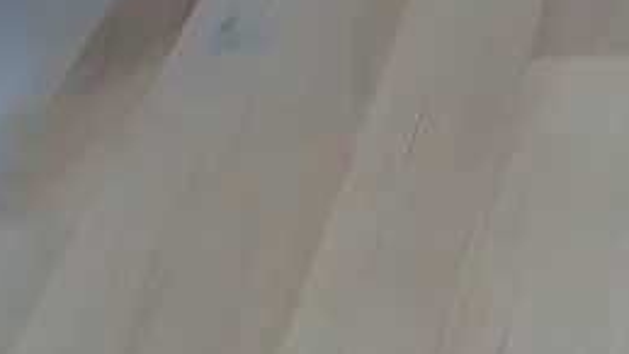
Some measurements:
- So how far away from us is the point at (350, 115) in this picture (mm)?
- Around 239 millimeters
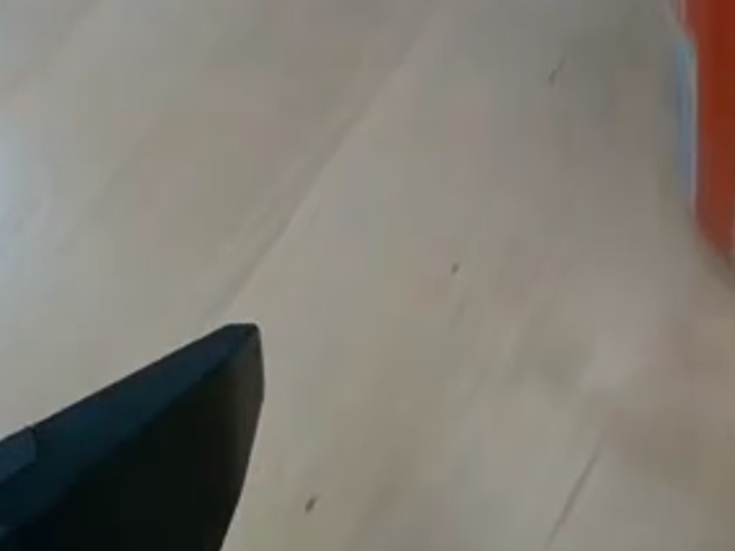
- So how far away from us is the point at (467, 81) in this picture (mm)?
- Around 172 millimeters
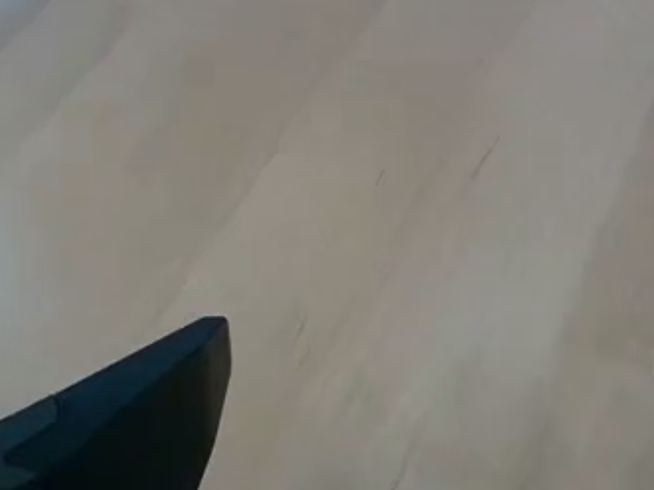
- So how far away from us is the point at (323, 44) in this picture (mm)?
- Around 211 millimeters
